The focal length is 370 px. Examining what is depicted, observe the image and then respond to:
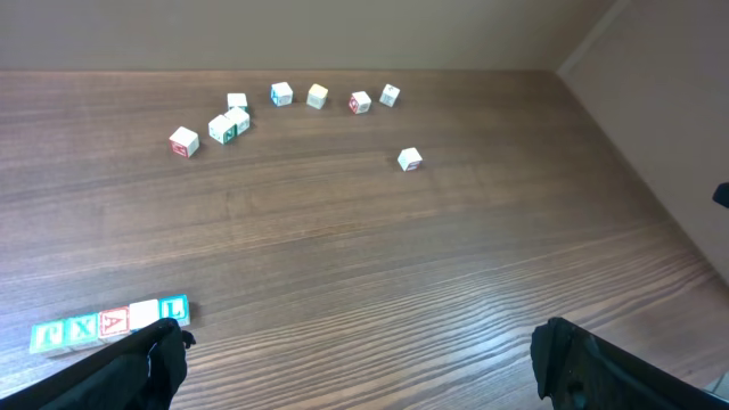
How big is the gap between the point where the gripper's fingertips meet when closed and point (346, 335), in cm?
43.9

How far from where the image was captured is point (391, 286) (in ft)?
1.85

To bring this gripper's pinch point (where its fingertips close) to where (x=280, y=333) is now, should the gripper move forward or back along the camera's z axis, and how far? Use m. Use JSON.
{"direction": "forward", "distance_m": 0.391}

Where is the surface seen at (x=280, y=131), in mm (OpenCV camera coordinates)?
(-151, -134, 663)

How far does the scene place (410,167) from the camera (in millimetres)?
697

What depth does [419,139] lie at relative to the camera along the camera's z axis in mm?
749

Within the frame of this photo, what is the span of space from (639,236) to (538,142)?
0.29 meters

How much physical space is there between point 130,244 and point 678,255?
40.50 inches

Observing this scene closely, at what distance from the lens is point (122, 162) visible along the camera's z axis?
1.807ft

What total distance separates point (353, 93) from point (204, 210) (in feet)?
1.18

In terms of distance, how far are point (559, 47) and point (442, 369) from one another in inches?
34.88

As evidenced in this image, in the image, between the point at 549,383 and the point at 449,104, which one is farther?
the point at 449,104

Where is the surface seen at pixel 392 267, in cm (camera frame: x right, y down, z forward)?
(4.3, 9.6, 58.2)

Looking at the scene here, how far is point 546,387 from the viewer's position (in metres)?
0.09

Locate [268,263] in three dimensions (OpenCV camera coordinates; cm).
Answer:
(-13.9, 8.2, 53.1)

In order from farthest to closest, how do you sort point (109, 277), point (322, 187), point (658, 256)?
point (658, 256), point (322, 187), point (109, 277)

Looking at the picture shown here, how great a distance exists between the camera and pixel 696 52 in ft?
2.52

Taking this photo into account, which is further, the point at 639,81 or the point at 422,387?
the point at 639,81

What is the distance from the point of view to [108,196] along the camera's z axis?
0.52m

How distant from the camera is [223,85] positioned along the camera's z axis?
68.3 centimetres

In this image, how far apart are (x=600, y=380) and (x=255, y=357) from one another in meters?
0.46

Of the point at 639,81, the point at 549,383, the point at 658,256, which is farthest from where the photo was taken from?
the point at 639,81

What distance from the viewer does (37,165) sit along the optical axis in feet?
1.69

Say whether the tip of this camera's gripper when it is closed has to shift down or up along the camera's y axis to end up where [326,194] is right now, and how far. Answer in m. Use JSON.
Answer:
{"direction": "up", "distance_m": 0.054}

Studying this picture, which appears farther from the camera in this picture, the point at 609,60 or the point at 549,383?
the point at 609,60

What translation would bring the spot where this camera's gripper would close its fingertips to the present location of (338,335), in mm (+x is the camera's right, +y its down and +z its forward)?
(-35, 143, 411)

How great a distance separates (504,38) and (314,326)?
0.78 m
